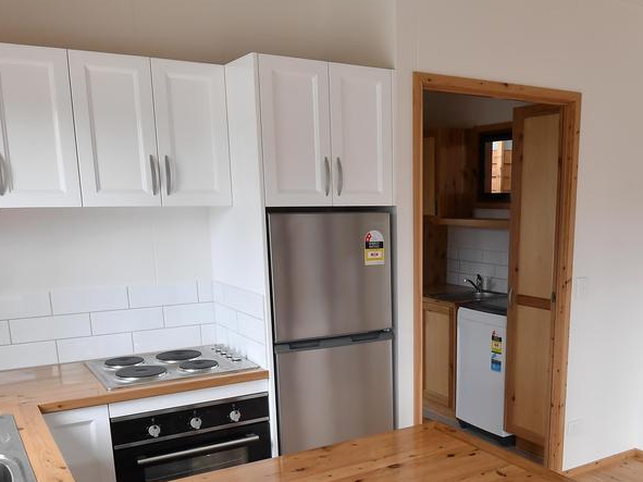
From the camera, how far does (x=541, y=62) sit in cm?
317

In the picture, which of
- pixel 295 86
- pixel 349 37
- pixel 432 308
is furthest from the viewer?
pixel 432 308

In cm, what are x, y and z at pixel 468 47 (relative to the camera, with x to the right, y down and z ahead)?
(73, -94, 301)

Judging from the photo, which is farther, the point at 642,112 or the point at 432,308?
the point at 432,308

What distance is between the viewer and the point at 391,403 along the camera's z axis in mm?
2950

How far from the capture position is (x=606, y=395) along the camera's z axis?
355 cm

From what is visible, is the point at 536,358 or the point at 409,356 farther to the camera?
the point at 536,358

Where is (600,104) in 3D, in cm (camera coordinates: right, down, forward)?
(159, -78, 334)

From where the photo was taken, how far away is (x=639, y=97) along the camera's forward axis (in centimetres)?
346

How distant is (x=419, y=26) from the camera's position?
2893mm

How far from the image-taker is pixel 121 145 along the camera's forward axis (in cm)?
283

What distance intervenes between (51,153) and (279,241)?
0.94 metres

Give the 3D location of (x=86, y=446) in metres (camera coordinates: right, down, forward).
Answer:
(-0.92, 0.84, 2.66)

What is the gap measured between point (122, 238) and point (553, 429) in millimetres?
2554

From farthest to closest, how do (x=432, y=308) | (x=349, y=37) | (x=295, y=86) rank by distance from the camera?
(x=432, y=308) > (x=349, y=37) > (x=295, y=86)

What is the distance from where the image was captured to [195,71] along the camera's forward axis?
2934 millimetres

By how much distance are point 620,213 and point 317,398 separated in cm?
211

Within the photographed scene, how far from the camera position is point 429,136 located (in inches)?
195

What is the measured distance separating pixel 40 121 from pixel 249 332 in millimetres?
1191

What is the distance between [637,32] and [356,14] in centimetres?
165

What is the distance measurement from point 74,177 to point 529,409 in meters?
2.84

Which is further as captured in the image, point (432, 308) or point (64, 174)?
point (432, 308)

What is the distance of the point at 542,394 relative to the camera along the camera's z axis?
11.9 ft
